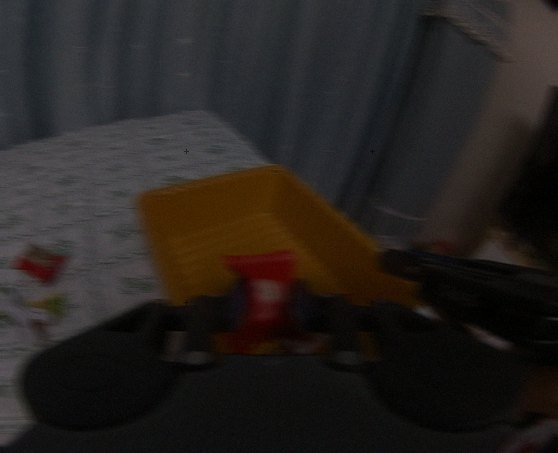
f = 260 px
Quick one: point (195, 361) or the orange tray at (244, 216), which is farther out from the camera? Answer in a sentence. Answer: Checking the orange tray at (244, 216) against point (195, 361), the farther from the camera turns out to be the orange tray at (244, 216).
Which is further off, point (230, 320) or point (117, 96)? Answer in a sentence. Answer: Depth comparison of point (230, 320) and point (117, 96): the farther is point (117, 96).
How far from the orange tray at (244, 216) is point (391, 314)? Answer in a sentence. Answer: Going straight from point (391, 314) to the orange tray at (244, 216) covers 30.0 cm.
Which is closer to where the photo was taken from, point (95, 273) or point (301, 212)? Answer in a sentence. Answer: Of point (95, 273) and point (301, 212), the lower depth value goes to point (95, 273).
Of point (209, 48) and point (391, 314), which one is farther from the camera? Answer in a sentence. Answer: Of point (391, 314) and point (209, 48), the more remote from the camera is point (209, 48).
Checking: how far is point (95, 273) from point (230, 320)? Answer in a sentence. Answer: The real-world distance between point (95, 273) and point (230, 320) is approximately 24.6 cm.
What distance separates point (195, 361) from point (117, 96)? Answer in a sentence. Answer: In the real scene, point (195, 361) and point (117, 96) are separated by 76.0 cm, point to point.
